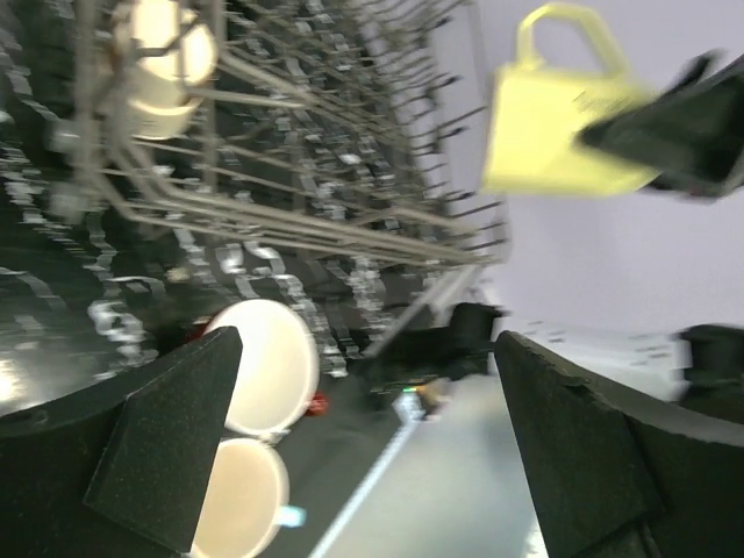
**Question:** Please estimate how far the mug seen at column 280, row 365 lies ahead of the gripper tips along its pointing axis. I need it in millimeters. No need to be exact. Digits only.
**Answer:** 117

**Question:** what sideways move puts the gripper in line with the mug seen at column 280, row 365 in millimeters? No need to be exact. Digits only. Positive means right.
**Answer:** -79

